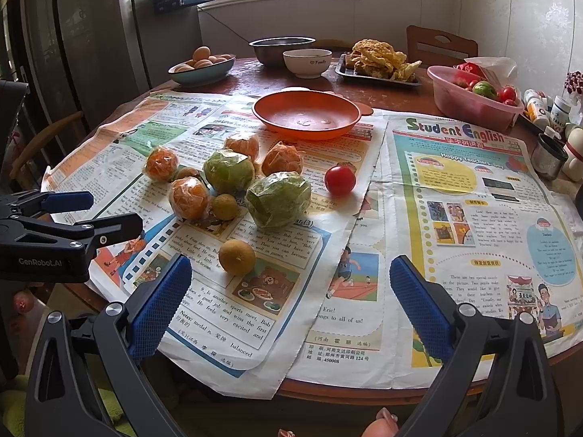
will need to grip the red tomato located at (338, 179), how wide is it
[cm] 2.9
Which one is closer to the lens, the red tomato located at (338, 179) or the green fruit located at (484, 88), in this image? red tomato
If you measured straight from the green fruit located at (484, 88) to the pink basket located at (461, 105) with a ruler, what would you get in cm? 5.6
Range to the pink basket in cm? 31.8
